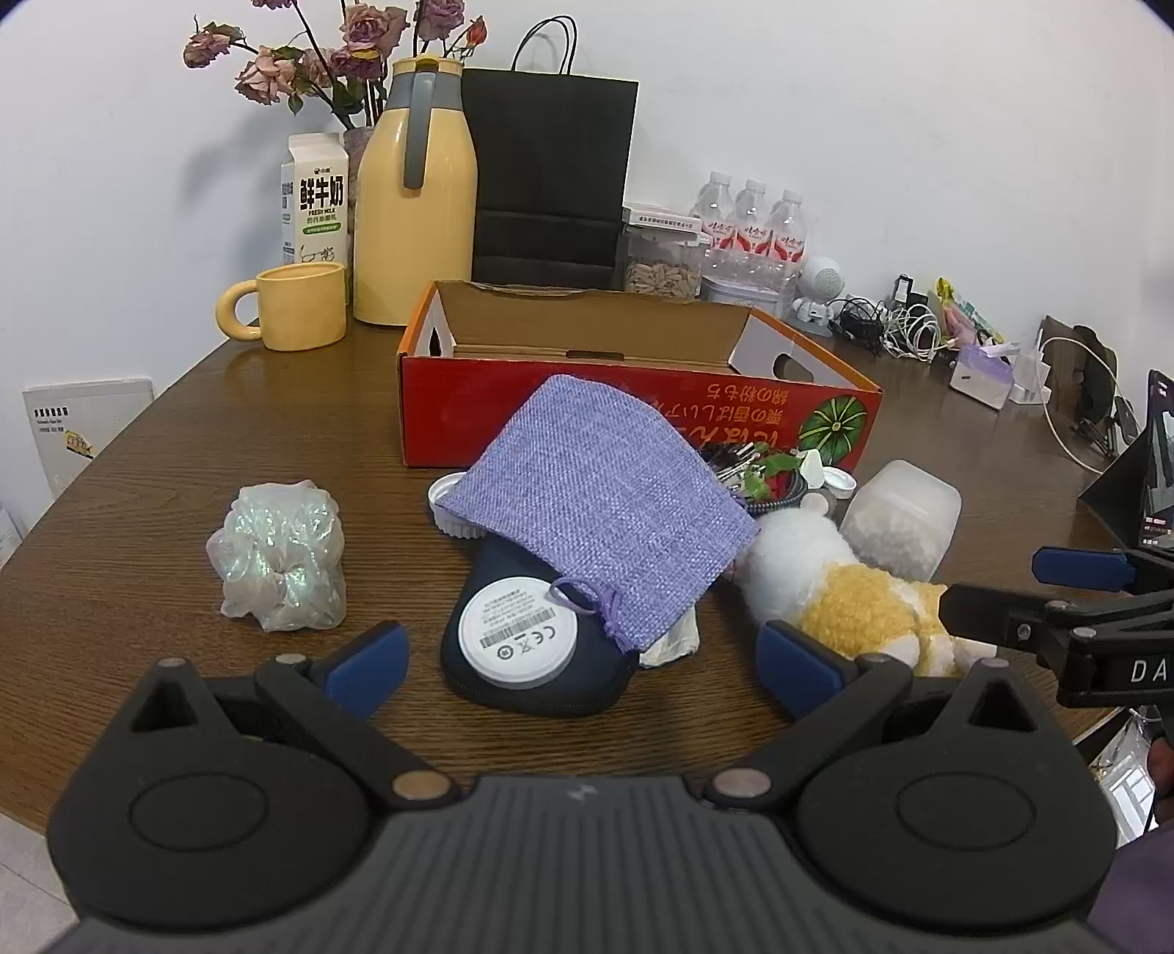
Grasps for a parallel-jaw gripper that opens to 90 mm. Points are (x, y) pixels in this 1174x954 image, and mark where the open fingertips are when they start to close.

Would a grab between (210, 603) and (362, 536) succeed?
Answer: Yes

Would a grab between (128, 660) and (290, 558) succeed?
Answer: No

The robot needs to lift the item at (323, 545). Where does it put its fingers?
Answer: [[209, 606], [358, 527]]

